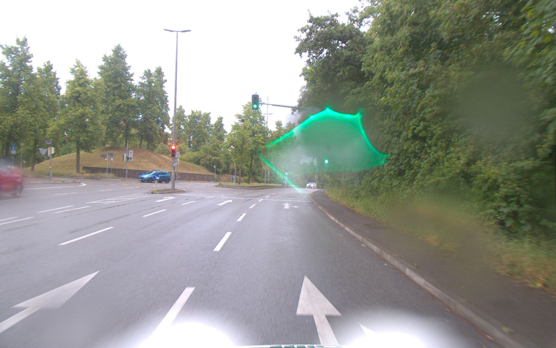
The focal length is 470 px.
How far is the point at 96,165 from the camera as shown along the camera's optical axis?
67964 millimetres

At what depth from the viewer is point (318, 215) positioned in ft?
61.2

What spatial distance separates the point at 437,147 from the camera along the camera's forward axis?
12187 mm

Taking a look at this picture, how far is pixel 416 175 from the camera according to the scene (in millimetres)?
14642

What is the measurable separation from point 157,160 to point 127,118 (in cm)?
774

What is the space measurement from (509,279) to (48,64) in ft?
220

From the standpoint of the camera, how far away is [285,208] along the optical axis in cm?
2159

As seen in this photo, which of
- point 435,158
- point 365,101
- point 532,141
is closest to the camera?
point 532,141

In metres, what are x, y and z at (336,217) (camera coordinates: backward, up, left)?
(-16.31, -1.55, -1.88)

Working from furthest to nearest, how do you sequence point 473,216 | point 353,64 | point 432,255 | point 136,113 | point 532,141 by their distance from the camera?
point 136,113
point 353,64
point 473,216
point 432,255
point 532,141

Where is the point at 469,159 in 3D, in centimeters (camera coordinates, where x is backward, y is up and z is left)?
(-1025, 24, -411)

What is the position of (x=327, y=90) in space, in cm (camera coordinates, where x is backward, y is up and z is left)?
(-2158, 353, -209)

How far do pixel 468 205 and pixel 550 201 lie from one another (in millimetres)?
2017

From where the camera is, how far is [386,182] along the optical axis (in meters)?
17.3

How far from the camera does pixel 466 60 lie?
11980mm

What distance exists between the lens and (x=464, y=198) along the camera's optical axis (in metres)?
12.0

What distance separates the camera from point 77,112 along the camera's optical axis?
5692cm

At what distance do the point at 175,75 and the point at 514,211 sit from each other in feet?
96.0

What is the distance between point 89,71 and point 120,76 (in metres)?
13.5

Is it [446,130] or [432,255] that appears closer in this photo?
[432,255]

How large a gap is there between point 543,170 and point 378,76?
31.5 ft

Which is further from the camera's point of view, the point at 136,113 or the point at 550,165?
the point at 136,113

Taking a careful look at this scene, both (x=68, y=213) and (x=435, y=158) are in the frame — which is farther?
(x=68, y=213)
